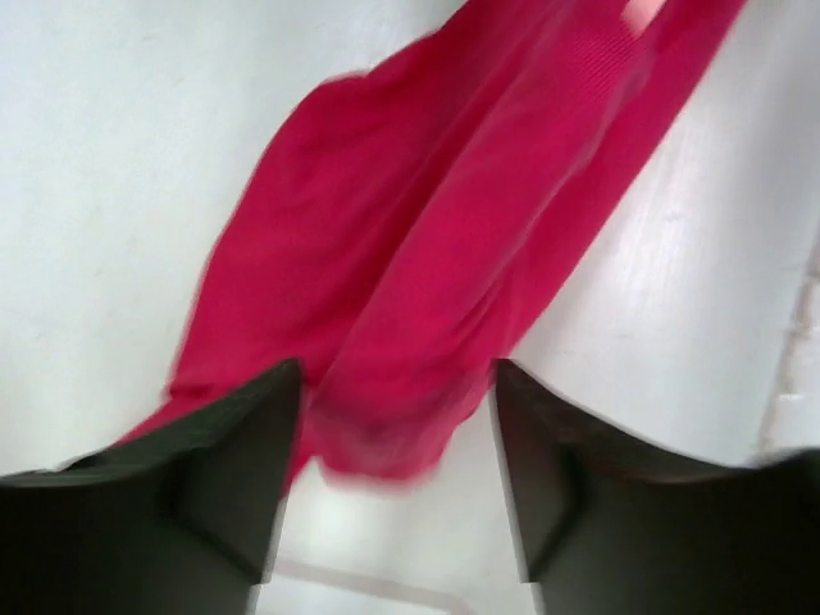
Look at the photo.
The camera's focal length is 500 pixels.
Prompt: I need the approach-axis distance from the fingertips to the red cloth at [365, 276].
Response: 0.137 metres

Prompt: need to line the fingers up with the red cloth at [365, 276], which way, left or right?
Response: left

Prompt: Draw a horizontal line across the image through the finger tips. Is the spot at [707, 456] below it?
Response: yes

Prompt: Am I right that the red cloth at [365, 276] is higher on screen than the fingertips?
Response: yes

